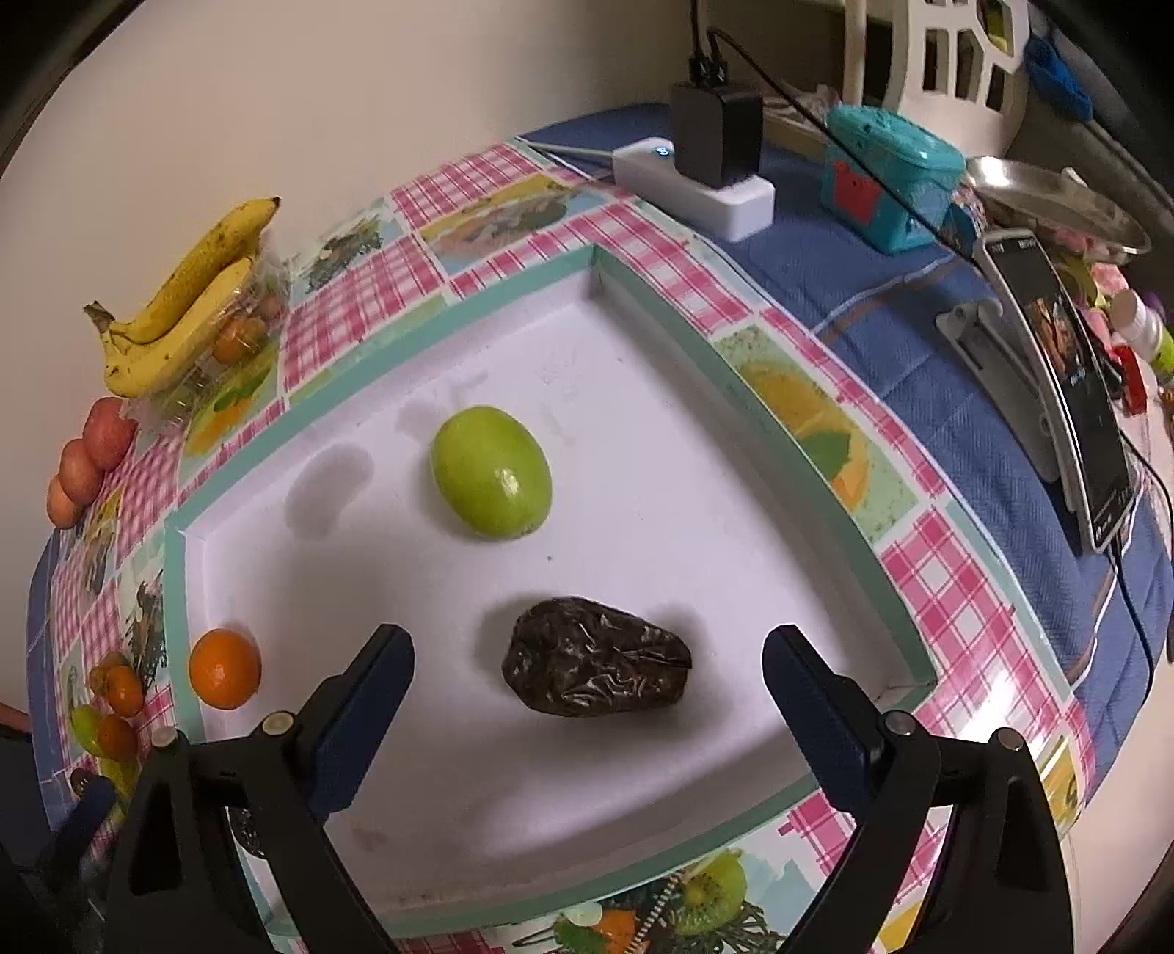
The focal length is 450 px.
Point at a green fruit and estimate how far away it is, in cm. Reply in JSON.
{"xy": [490, 472], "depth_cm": 14.4}
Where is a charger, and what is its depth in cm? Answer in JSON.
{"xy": [705, 177], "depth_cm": 20.8}
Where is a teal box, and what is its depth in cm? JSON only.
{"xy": [906, 227], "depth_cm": 18.6}
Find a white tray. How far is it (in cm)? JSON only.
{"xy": [661, 412], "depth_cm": 18.1}
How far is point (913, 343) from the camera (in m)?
0.173
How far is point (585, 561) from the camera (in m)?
0.162
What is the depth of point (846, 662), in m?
0.130
